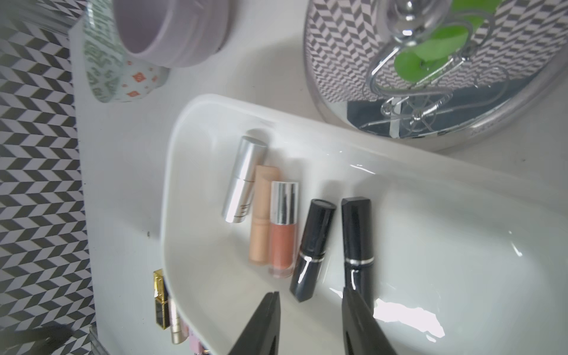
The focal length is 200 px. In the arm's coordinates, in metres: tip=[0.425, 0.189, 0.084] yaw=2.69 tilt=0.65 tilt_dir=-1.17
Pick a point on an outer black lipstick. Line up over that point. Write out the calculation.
Outer black lipstick: at (356, 233)
Spot straight below the gripper: (340, 262)
Gap right in the picture ≈ 0.012 m
Gap up in the picture ≈ 0.021 m
Picture right, in the arm's axes = (cos(yaw), sin(yaw)) = (cos(2.69), sin(2.69)) = (-0.900, 0.436)
Picture up, in the arm's axes = (-sin(yaw), cos(yaw)) = (-0.436, -0.900)
Move = gap right × picture right + gap up × picture up = 0.012 × (-0.900, 0.436) + 0.021 × (-0.436, -0.900) = (-0.020, -0.014) m
Goal = tip + move = (0.425, 0.189) + (-0.020, -0.014) = (0.405, 0.175) m
Length of the move = √((-0.020)² + (-0.014)²) = 0.024 m
Lined up before the move (within 0.02 m)? 0.024 ≥ 0.02, so no
